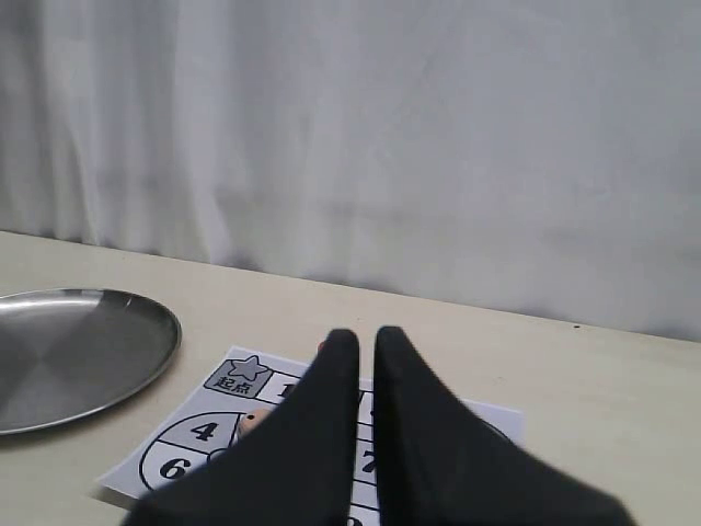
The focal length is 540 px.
<question>How much distance separates the camera from the board at (237, 377)? Measure in cm. Format: JSON</question>
<answer>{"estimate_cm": 52.4}</answer>
<question>How much distance separates the camera from point (667, 370)? Measure in cm. Format: JSON</question>
<answer>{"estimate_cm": 59.8}</answer>
<question>How much distance separates the camera from point (451, 377)? Measure in cm. Format: JSON</question>
<answer>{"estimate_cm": 55.2}</answer>
<question>How much distance separates the camera from point (529, 23)? Measure in cm. Format: JSON</question>
<answer>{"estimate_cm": 59.6}</answer>
<question>How much distance separates the camera from point (538, 19)? Measure in cm. Format: JSON</question>
<answer>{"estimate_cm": 59.2}</answer>
<question>How much distance separates the camera from point (543, 454)? Measure in cm. Format: JSON</question>
<answer>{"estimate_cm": 45.5}</answer>
<question>depth from camera for point (540, 84)
Measure in cm. Format: JSON</question>
<answer>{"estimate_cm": 61.4}</answer>
